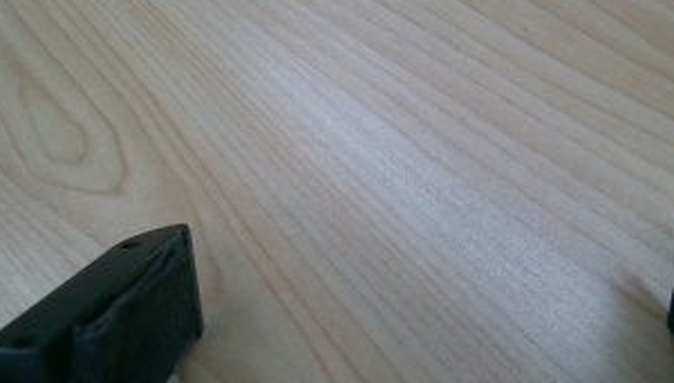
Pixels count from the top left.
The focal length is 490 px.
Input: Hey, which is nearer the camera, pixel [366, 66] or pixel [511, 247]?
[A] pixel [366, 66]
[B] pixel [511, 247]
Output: B
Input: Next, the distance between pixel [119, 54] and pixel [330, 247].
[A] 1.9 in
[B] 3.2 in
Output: B
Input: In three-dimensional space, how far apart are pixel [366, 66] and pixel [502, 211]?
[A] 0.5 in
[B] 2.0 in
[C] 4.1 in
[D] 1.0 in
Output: B
